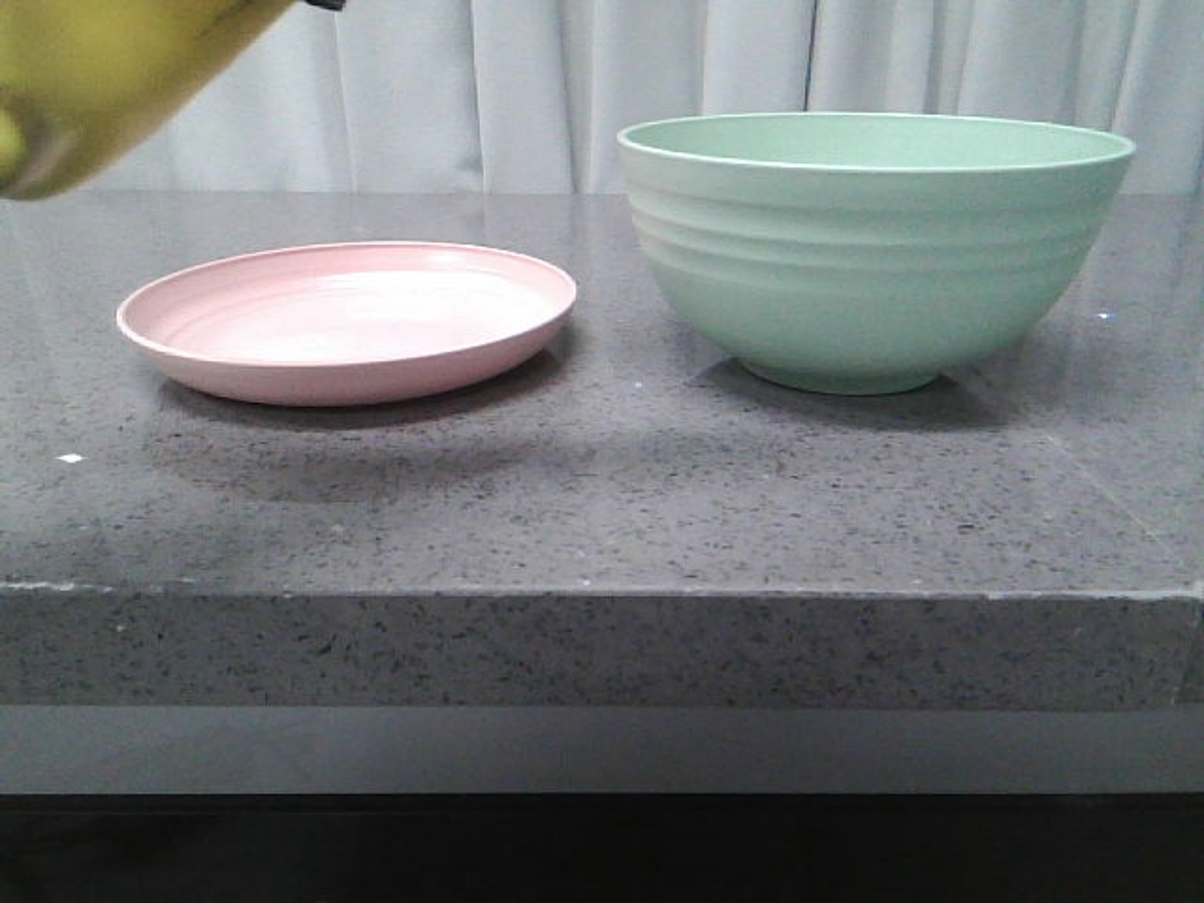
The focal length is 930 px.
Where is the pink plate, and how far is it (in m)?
(239, 326), 0.455 m
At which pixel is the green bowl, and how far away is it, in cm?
(819, 253), 30.8 cm
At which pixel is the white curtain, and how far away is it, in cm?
(446, 95), 80.5 cm
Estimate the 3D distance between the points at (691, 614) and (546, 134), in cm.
65.0
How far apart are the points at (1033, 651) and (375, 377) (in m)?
0.232
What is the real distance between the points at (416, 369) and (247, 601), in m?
0.117
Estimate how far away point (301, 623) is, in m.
0.254
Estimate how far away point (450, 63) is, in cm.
79.9
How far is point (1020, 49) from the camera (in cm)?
78.1
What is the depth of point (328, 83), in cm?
80.5
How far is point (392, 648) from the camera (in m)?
0.257
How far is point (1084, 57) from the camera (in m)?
0.824
